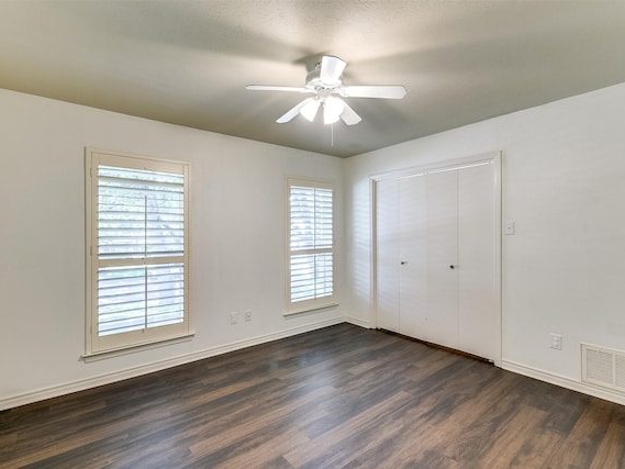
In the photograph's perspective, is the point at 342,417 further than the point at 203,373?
No

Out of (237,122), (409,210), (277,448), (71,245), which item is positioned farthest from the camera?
(409,210)

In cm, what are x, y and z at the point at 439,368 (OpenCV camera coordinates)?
(122, 129, 307)

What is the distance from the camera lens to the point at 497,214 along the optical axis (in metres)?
3.09

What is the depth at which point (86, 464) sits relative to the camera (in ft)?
5.84

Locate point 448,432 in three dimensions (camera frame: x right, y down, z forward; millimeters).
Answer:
(892, 1299, 2101)

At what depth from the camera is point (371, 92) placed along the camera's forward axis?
76.1 inches

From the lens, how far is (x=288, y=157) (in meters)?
3.99

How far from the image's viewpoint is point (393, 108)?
9.07ft

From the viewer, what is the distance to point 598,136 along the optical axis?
254 cm

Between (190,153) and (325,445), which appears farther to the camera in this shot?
(190,153)

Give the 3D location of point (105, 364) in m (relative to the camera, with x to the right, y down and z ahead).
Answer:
(-1.81, 1.13, 2.72)

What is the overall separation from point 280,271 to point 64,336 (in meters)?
2.16

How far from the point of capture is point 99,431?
2.07 meters

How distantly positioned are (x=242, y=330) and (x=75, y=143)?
241 cm

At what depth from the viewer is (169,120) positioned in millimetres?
2983

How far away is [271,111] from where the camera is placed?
278 centimetres

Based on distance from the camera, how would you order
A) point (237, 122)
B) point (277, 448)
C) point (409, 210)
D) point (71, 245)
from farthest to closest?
point (409, 210), point (237, 122), point (71, 245), point (277, 448)

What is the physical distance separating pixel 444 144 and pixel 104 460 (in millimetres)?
3892

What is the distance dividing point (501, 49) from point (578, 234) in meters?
1.67

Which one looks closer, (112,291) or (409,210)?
(112,291)

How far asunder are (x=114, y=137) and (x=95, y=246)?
3.20 feet

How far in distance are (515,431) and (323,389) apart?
136 centimetres
